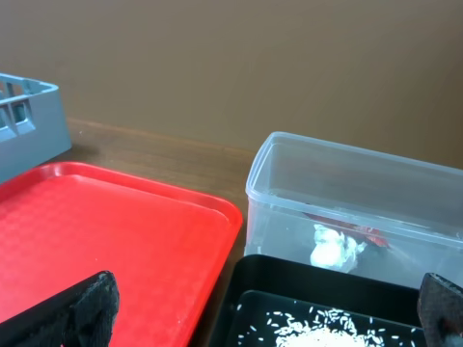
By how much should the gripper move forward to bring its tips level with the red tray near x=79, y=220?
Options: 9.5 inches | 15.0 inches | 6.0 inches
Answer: 9.5 inches
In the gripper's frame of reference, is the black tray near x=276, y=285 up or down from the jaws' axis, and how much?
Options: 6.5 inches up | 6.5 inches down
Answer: 6.5 inches down
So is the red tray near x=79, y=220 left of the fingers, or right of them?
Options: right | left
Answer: left
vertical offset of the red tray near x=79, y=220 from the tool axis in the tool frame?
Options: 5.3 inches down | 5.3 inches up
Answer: 5.3 inches down
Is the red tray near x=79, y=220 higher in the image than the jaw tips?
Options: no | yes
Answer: yes
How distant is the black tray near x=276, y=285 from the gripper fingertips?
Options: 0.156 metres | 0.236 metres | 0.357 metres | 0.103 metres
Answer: 0.236 metres
